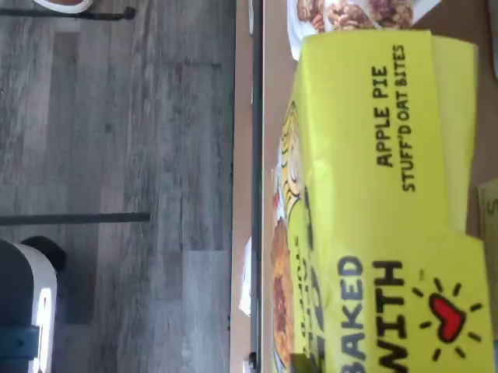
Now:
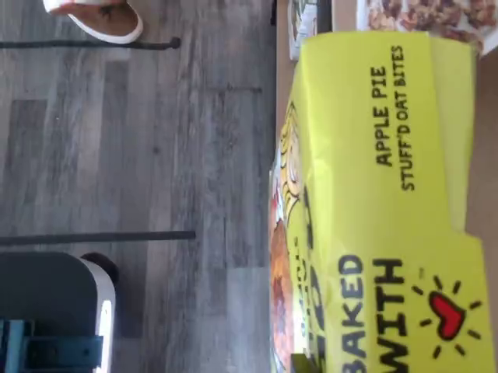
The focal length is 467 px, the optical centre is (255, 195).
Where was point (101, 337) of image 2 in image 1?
[37, 327]
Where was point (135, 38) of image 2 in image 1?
[86, 7]
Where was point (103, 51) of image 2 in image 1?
[52, 21]
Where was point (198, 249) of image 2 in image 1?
[153, 231]
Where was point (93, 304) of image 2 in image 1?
[29, 292]
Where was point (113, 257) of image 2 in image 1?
[61, 240]
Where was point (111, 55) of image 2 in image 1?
[60, 26]
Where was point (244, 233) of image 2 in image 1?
[201, 215]
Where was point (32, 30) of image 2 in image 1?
out of view
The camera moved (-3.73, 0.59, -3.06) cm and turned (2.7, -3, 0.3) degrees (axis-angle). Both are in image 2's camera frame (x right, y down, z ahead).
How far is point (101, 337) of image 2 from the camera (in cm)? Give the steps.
Same point in image 1: (37, 327)
Lens distortion: small
With the camera's turn undone = (37, 327) rotated by (-2.7, 3, -0.3) degrees = (64, 349)
Shift in x = 64 − 101 = -37 px
Pixels from centre = 64 − 255 = -191 px
Depth = (focal length × move right − pixels from centre × move ahead) / shift = (467 × (-3.73) − (-191) × (-3.06)) / (-37) = (-1741.91 − 584.46) / (-37) = -2326.37 / (-37) = 62.9 cm
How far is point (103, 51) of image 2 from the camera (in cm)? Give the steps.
Same point in image 1: (52, 21)
Lens distortion: small
With the camera's turn undone = (52, 21) rotated by (-2.7, 3, -0.3) degrees = (83, 50)
Shift in x = 83 − 103 = -20 px
Pixels from centre = 83 − 255 = -172 px
Depth = (focal length × move right − pixels from centre × move ahead) / shift = (467 × (-3.73) − (-172) × (-3.06)) / (-20) = (-1741.91 − 526.32) / (-20) = -2268.23 / (-20) = 113.4 cm
